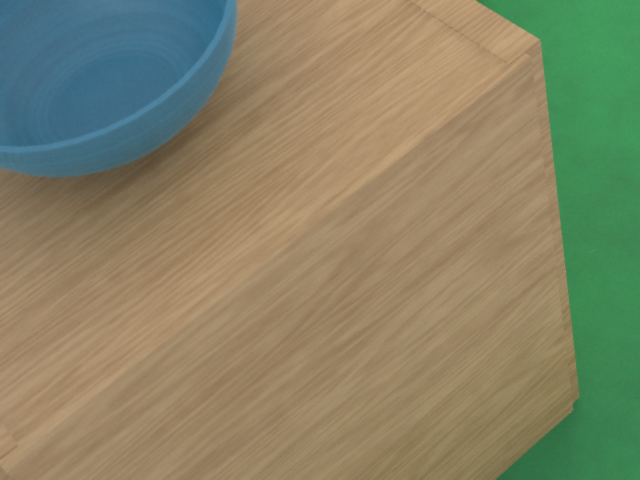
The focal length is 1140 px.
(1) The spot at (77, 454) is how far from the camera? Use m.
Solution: roughly 0.423 metres
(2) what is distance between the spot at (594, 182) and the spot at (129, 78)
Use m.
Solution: roughly 0.398 metres
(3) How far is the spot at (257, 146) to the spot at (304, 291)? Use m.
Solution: roughly 0.063 metres
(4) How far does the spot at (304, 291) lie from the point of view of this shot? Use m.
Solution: roughly 0.454 metres
